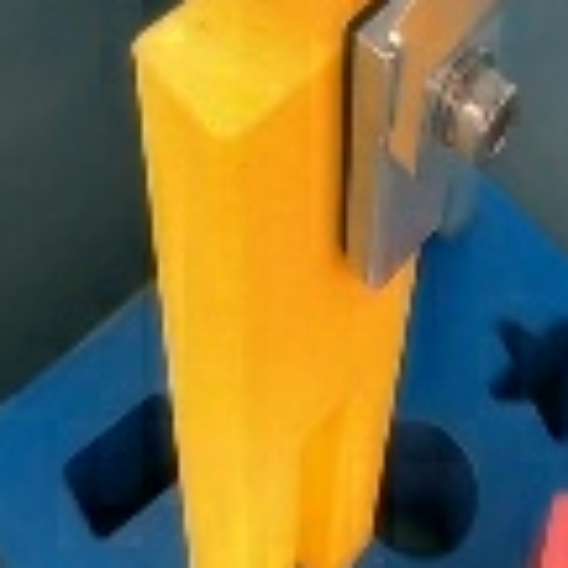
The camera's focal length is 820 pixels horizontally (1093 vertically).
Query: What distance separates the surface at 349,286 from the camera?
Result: The z-distance from the camera to the surface at 349,286 is 154 mm.
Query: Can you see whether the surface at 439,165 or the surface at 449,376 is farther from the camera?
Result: Between the surface at 439,165 and the surface at 449,376, the one lying at greater depth is the surface at 449,376.
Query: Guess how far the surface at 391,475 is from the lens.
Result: The camera depth at the surface at 391,475 is 313 mm.
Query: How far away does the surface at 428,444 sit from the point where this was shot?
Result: Along the camera's viewing axis, the surface at 428,444 is 300 mm out.
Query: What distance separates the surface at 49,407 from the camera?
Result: The camera depth at the surface at 49,407 is 295 mm.
